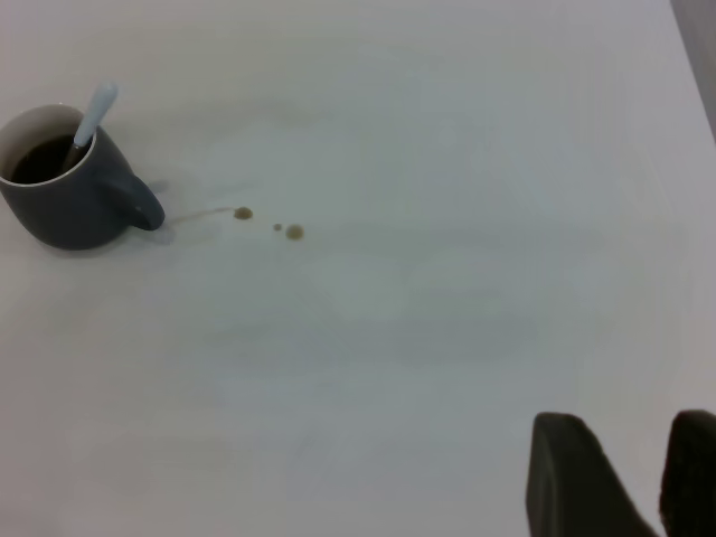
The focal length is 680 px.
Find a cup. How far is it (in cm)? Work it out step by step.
Pixel: (83, 207)
Opposite edges: (21, 223), (117, 149)
Span in pixels = sqrt((117 - 21)**2 + (223 - 149)**2) = 121 px
True span ~ 9.3 cm
Depth = focal length * true span / span in pixels = 680 * 9.3 / 121 = 52.3 cm
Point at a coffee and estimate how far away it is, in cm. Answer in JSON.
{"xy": [40, 165], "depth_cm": 53.2}
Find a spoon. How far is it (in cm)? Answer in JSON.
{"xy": [105, 94], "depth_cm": 57.3}
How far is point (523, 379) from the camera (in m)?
0.50
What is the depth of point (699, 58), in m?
0.71
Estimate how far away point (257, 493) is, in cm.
46.1
